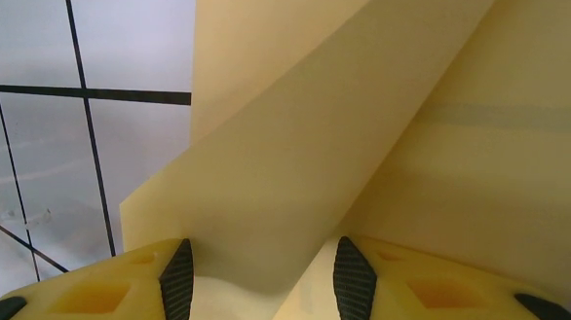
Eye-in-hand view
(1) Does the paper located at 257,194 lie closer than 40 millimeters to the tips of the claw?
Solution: Yes.
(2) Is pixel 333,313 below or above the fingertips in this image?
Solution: Below.
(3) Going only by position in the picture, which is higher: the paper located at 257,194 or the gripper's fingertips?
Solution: The paper located at 257,194.
